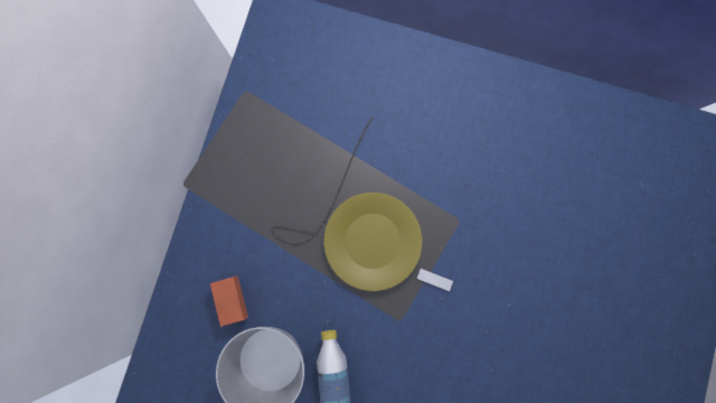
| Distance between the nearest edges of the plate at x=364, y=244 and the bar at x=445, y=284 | 1.8 centimeters |
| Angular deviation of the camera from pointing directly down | 6° |
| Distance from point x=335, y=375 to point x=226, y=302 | 25.7 centimeters |
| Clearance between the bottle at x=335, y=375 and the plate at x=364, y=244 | 9.3 centimeters |
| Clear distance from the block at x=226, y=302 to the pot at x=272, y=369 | 2.5 centimeters |
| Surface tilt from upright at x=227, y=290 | 90° |
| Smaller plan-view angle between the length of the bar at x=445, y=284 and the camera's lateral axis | 21° |
